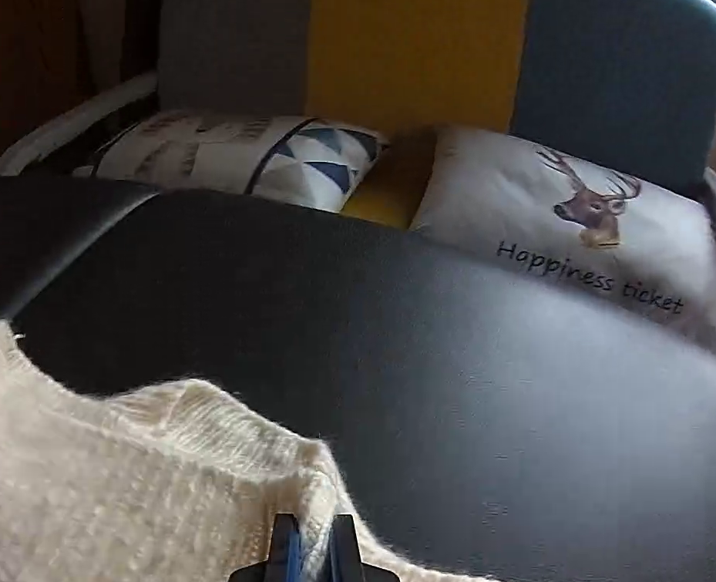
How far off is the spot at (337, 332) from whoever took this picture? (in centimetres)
30.2 cm.
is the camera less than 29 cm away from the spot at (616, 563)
Yes.
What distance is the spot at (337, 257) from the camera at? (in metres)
0.366 m.
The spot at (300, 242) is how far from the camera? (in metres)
0.379 m.
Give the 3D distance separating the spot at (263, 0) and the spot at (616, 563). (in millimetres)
994 mm.
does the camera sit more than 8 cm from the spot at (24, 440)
Yes.
